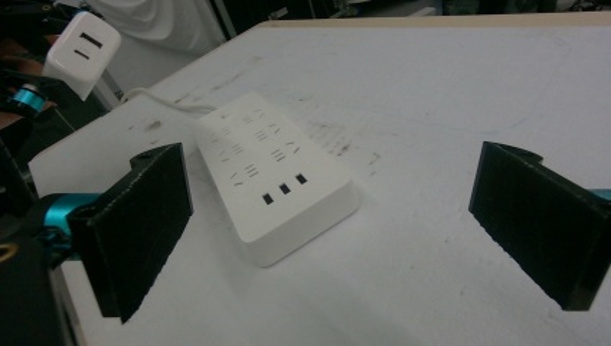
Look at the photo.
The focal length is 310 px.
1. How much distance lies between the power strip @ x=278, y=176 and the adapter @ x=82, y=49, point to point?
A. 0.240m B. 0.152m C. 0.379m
B. 0.152m
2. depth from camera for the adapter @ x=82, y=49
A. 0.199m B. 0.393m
A. 0.199m
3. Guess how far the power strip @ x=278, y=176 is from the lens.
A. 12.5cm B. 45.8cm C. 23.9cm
C. 23.9cm
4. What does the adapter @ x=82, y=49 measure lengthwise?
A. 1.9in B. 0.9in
A. 1.9in
